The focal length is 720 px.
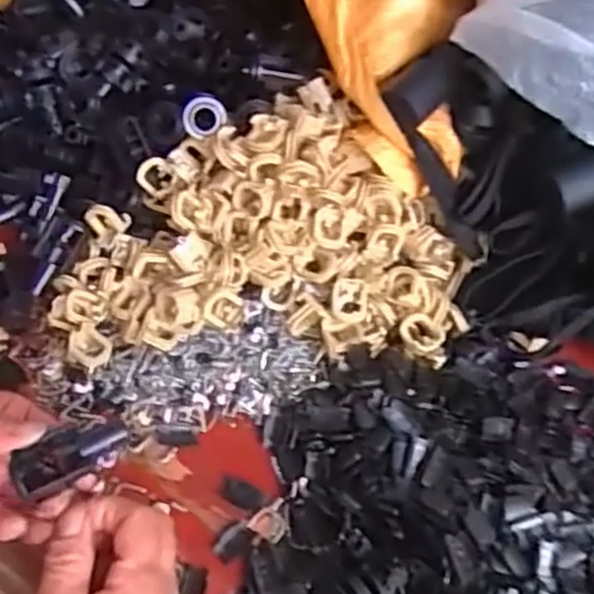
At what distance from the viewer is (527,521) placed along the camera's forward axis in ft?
1.259

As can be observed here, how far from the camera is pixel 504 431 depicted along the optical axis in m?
0.417

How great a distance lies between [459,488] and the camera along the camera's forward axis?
0.388 meters

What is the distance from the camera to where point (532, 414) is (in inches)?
17.15

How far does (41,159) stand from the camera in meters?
0.474

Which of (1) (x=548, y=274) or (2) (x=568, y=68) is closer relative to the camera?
(2) (x=568, y=68)

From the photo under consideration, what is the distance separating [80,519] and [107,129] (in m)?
0.259

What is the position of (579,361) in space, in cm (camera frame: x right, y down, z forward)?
(18.7, 4.3, 48.0)

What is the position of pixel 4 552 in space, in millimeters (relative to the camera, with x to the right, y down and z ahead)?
(-148, 130, 366)

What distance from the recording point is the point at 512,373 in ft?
1.444

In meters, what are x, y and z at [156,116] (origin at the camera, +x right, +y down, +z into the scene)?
(-0.091, -0.117, 0.461)

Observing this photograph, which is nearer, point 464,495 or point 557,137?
point 464,495

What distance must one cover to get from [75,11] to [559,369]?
430 mm

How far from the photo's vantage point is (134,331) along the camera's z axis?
0.439m

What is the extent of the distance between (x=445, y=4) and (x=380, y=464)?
0.297 meters

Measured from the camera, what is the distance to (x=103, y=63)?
48.0 cm

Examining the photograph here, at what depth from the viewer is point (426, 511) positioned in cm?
38.4

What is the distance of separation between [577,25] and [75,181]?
0.322 m

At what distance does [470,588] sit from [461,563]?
0.48 inches

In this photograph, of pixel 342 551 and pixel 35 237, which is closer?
pixel 342 551

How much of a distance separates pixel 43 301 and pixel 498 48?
315 mm
